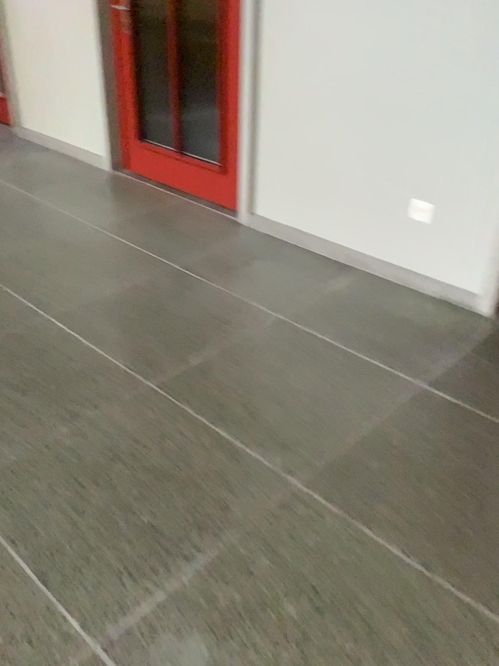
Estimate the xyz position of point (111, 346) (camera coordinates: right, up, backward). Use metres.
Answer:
(-0.53, -0.05, -2.41)

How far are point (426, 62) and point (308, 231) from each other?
100cm

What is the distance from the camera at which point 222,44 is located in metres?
3.26

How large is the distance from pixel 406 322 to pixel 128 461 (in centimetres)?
133

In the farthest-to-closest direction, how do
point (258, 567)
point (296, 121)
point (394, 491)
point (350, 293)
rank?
point (296, 121)
point (350, 293)
point (394, 491)
point (258, 567)

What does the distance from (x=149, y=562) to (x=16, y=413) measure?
0.77 m

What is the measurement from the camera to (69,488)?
1775mm

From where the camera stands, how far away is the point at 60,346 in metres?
2.41

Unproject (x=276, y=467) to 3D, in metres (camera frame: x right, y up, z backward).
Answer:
(0.08, -0.40, -1.87)

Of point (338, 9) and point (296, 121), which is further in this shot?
point (296, 121)

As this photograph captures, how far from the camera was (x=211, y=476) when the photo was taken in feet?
6.02

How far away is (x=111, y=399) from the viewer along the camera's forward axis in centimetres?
213

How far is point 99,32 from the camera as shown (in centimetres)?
385

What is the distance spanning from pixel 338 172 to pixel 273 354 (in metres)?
1.09

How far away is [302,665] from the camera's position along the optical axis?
1.35 metres

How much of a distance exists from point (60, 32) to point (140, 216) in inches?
62.4

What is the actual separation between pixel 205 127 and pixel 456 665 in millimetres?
3592

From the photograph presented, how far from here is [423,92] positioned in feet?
8.29

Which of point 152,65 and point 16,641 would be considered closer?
point 16,641

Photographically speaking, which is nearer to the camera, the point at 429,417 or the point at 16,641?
the point at 16,641

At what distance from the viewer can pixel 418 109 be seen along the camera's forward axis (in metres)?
2.57

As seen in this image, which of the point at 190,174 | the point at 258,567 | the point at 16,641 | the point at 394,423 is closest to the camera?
the point at 16,641

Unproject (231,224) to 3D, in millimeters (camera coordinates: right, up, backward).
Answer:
(-98, 604, -3495)
